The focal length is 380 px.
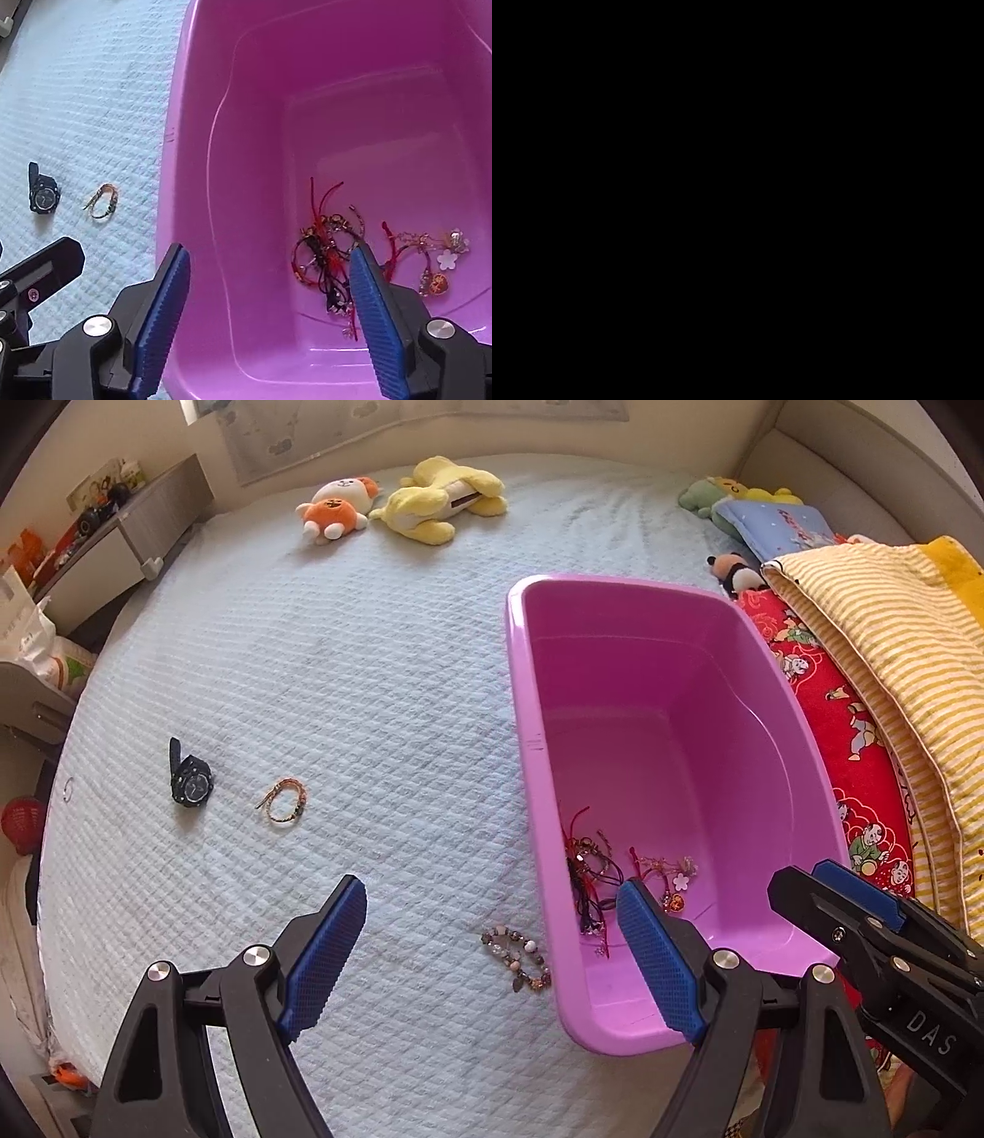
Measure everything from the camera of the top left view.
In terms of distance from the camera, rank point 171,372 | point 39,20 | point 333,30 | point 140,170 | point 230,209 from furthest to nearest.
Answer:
point 39,20 → point 140,170 → point 333,30 → point 230,209 → point 171,372

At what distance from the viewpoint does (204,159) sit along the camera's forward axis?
28.5 cm

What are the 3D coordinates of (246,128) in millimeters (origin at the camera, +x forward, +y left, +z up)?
(354, -1, 68)

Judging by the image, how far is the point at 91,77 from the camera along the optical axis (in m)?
0.66

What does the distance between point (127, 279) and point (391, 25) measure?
1.435 ft

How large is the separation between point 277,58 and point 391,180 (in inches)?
6.98

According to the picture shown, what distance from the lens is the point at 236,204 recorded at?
313mm

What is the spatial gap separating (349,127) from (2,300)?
37.3 centimetres

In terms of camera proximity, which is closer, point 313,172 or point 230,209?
point 230,209

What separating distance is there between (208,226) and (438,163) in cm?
24.0

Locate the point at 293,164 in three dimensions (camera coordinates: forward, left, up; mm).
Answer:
(418, -53, 39)

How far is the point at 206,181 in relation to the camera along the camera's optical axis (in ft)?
0.92

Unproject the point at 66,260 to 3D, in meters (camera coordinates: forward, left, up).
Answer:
(0.149, 0.078, -0.027)

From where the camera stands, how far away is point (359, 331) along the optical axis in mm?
336

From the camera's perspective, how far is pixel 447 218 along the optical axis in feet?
1.07

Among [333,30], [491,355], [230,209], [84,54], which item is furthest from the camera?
[84,54]

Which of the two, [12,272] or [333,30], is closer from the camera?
[12,272]

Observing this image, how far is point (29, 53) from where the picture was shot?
87.1cm

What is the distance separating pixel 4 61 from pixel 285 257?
43.01 inches

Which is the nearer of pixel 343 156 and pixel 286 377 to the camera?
pixel 286 377

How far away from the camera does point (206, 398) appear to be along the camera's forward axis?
0.631 ft

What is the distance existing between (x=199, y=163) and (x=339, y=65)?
0.22 metres

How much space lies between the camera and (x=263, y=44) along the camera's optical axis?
0.37 metres
